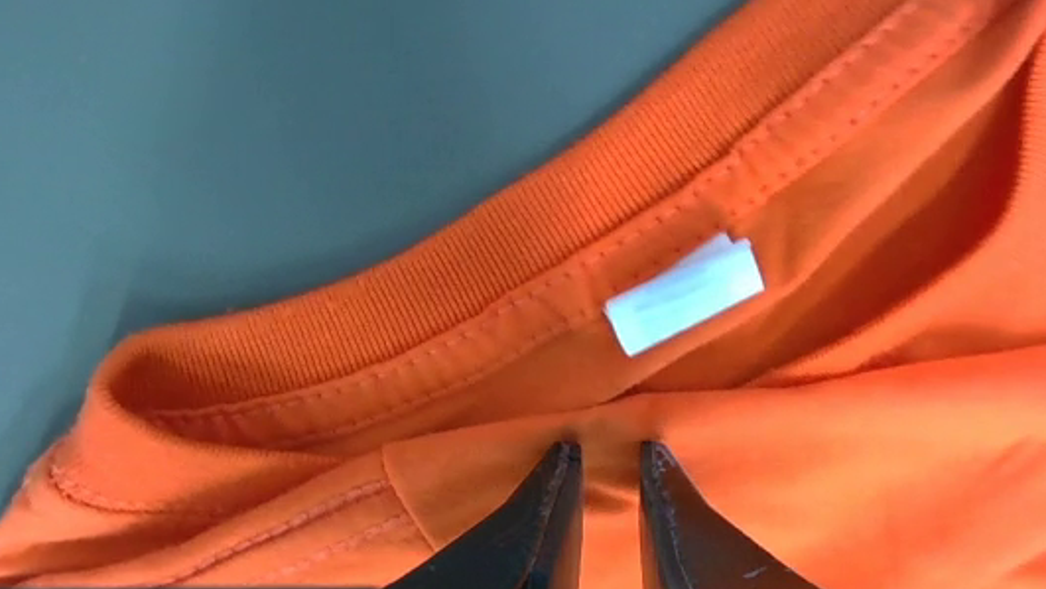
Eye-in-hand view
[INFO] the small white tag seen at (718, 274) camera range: 13.0 cm
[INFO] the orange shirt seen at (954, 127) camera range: 12.4 cm
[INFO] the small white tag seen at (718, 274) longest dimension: 2.7 cm
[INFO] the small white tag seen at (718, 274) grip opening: 1.0 cm
